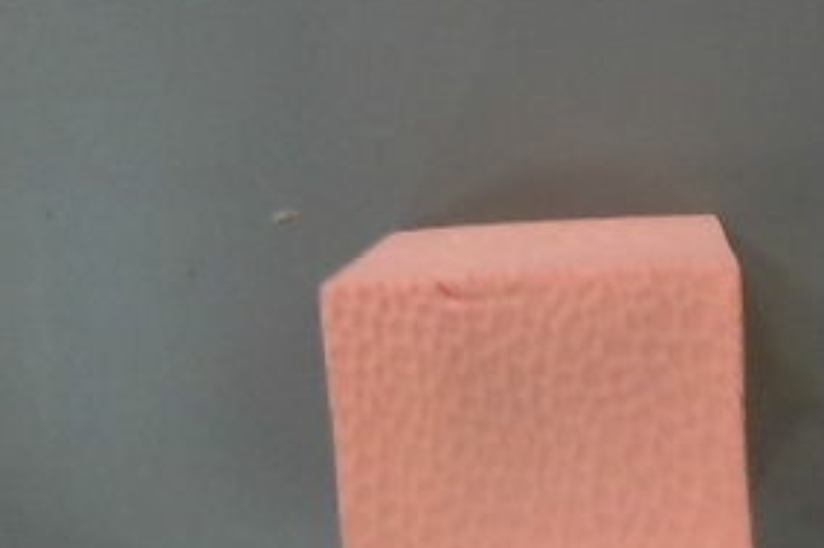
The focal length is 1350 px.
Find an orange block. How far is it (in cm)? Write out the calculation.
Position in the image: (532, 378)
Edges: (337, 467), (743, 441)
Apparent size = √((743 − 337)² + (467 − 441)²) = 407 px
Actual size ≈ 5.7 cm
Depth = focal length × actual size ÷ apparent size = 1350 × 5.7 ÷ 407 = 18.9 cm
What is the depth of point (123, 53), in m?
0.248
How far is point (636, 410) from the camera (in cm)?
18.7
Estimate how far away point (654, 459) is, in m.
0.188
